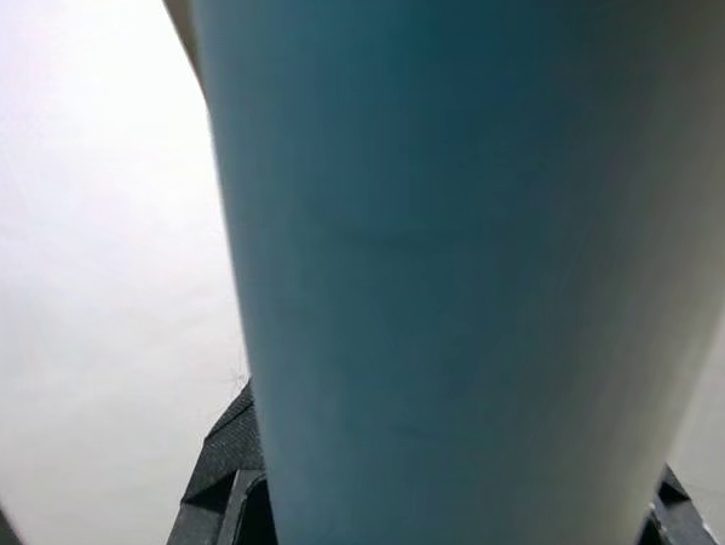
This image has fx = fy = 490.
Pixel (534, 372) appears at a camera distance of 5 cm.
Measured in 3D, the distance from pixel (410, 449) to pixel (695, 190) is 4 cm.
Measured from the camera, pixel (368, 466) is 6 cm away.
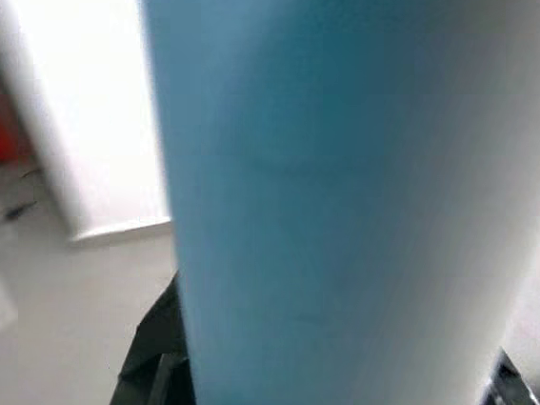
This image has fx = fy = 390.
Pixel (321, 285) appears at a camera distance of 5 cm.
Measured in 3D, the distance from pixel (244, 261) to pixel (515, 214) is 4 cm.
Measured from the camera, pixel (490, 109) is 5 cm away.
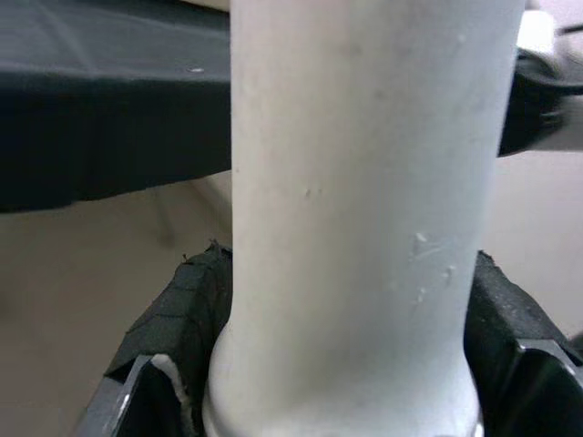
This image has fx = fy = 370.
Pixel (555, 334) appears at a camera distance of 6 cm.
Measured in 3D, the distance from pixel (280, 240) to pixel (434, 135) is 3 cm.
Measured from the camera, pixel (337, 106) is 6 cm away.
